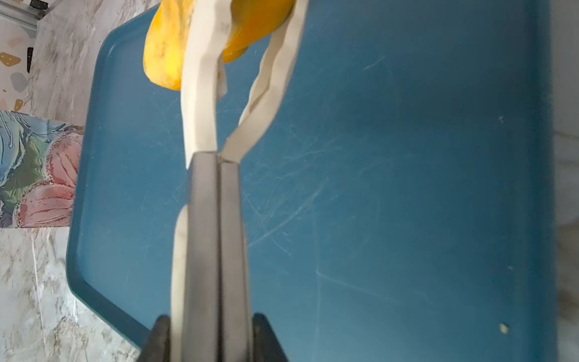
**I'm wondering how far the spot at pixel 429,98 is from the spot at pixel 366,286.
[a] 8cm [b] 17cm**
a

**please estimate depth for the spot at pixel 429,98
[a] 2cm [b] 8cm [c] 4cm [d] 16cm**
d

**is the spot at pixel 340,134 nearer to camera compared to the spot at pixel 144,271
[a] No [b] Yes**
b

